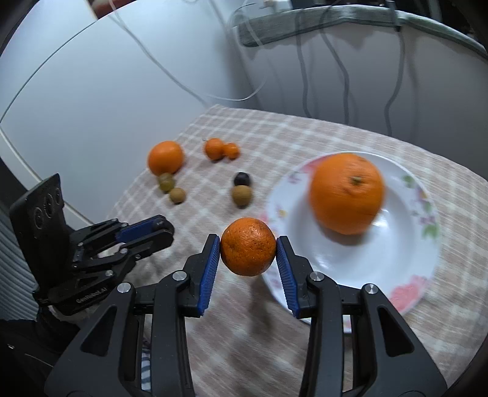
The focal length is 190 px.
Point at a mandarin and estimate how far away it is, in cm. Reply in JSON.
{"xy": [247, 250], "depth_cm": 10.5}
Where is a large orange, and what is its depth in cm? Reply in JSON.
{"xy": [348, 192], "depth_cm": 12.8}
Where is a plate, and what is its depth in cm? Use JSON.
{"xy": [360, 262], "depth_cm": 14.1}
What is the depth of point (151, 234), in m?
0.149
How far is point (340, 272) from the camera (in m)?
0.144
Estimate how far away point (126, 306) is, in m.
0.052
